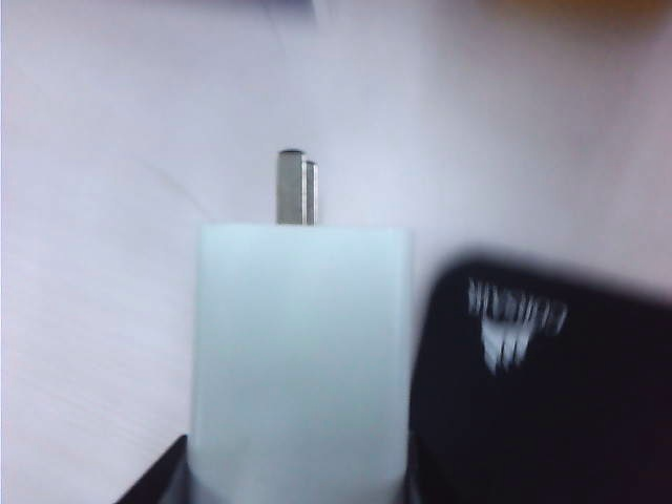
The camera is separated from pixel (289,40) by 5.8 inches.
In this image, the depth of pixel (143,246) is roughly 6.2 inches.
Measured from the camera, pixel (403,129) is 5.8 inches away.
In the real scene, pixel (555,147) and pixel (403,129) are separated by 1.8 inches, point to point.
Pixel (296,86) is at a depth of 5.8 inches.
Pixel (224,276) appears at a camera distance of 3.6 inches.
